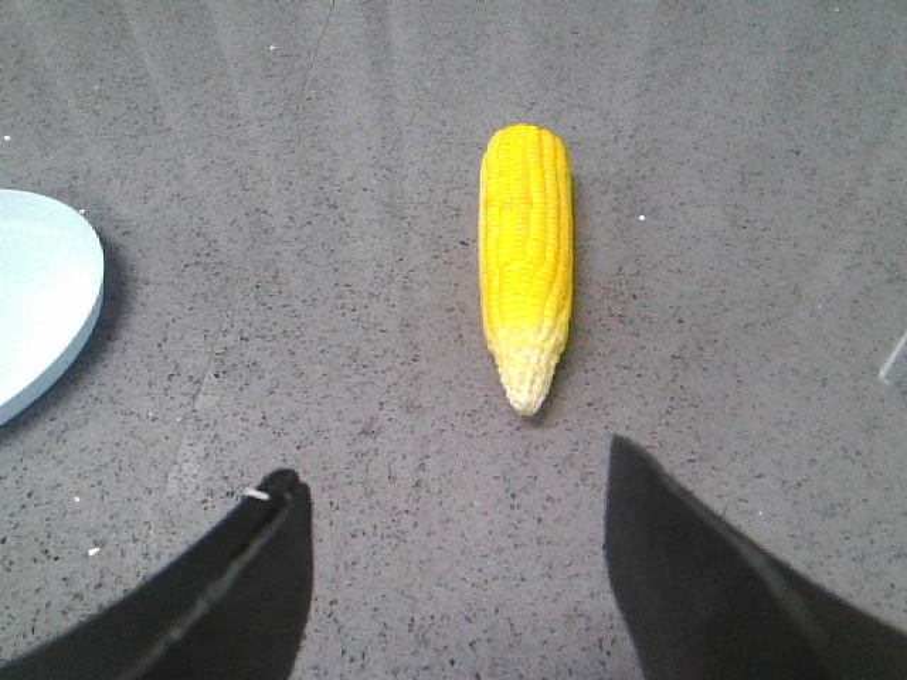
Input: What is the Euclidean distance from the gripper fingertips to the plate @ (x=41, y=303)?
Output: About 33.8 centimeters
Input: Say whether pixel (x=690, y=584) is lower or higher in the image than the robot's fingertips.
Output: Lower
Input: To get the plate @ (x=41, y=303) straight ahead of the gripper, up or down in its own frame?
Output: Down
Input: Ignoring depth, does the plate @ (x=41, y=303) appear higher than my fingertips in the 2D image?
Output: Yes
